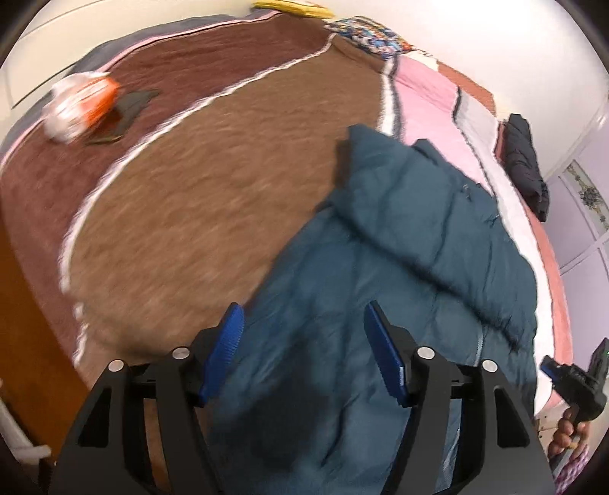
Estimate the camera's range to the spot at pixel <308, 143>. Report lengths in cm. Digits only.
30.8
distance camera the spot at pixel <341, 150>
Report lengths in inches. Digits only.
12.8
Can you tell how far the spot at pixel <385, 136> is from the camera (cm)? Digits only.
28.8
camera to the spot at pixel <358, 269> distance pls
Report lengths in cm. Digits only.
20.4
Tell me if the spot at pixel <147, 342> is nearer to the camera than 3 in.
no
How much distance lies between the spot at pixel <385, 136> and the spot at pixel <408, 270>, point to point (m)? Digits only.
0.192
